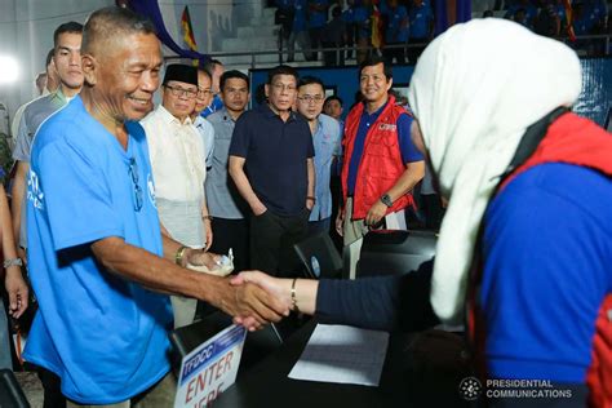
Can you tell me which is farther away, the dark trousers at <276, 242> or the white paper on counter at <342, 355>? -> As for the dark trousers at <276, 242> and the white paper on counter at <342, 355>, the farther away is the dark trousers.
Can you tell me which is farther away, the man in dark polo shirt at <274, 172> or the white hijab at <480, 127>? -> As for the man in dark polo shirt at <274, 172> and the white hijab at <480, 127>, the farther away is the man in dark polo shirt.
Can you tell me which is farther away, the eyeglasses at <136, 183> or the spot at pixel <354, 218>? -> As for the eyeglasses at <136, 183> and the spot at pixel <354, 218>, the farther away is the spot at pixel <354, 218>.
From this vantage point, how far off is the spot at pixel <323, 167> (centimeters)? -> From where the picture was taken, the spot at pixel <323, 167> is about 470.0 centimeters away.
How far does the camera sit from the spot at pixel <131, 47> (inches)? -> The spot at pixel <131, 47> lies at roughly 86.9 inches from the camera.
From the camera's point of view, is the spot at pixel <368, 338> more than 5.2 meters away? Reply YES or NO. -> NO
